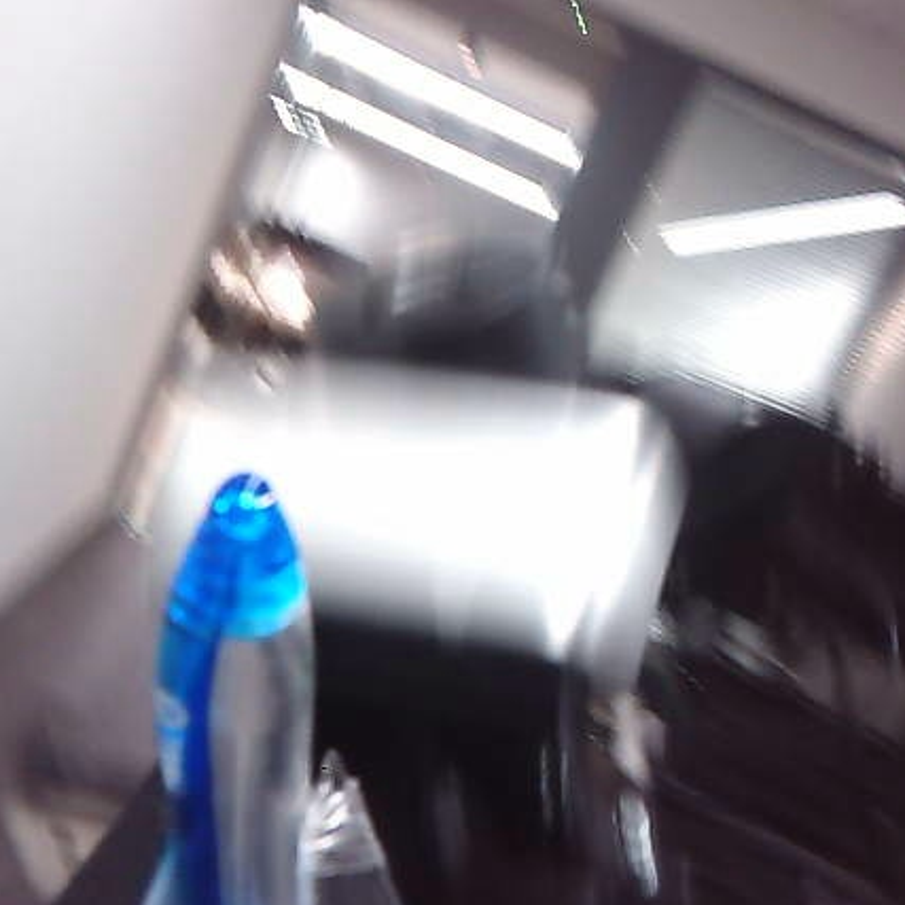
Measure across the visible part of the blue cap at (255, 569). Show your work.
Actual size ~ 1.0 cm
Opposite edges: (195, 539), (307, 595)
Size in pixels = sqrt((307 - 195)**2 + (595 - 539)**2) = 125 px
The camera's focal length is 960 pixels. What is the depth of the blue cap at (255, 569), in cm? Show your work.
Distance from the camera = focal length * actual size / size in pixels = 960 * 1.0 / 125 = 7.7 cm
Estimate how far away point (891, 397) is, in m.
2.71
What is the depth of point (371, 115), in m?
2.70
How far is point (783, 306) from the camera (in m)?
2.71
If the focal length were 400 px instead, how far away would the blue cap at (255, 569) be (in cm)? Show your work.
Distance from the camera = focal length * actual size / size in pixels = 400 * 1.0 / 125 = 3.2 cm
